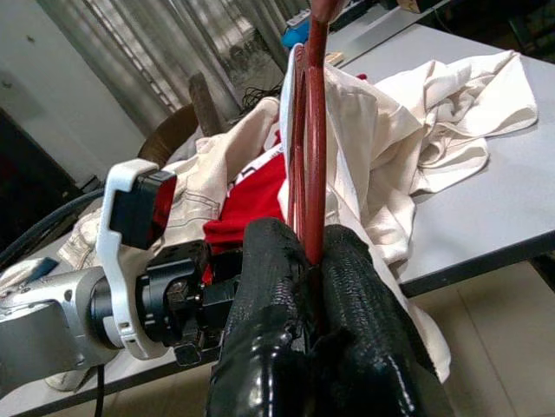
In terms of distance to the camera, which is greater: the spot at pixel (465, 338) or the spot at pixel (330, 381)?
The spot at pixel (465, 338).
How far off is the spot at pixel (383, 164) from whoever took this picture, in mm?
293 mm.
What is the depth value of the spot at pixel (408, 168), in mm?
289 mm.
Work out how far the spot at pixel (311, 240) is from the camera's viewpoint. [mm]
79 mm.
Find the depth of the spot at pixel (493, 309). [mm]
904 mm.
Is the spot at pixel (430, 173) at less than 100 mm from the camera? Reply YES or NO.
NO.
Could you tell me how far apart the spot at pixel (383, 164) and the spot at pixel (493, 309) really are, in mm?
829 mm.
